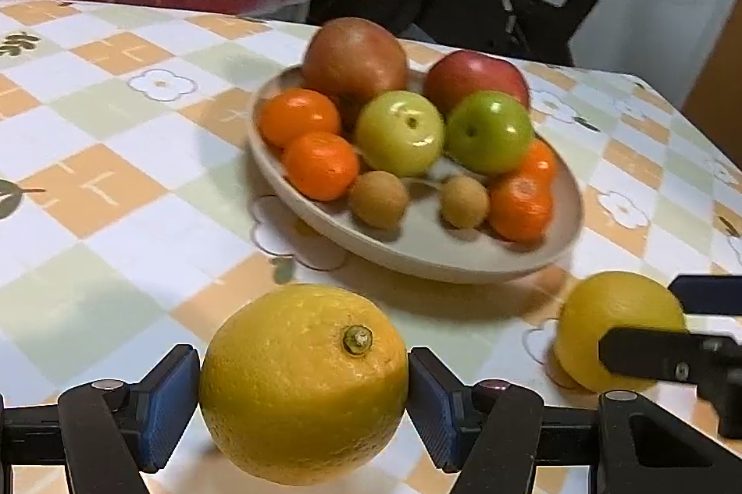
Question: From where this photo was taken, how far away is the brown fruit at pixel [355, 60]? Use meters.
Answer: Approx. 0.315 m

Question: Guess how far the lemon at pixel [303, 377] is from the lens. Use meters.
Answer: Approx. 0.126 m

Question: Would a 0.099 m slot accommodate the lemon at pixel [303, 377] widthwise? True or false?
Answer: True

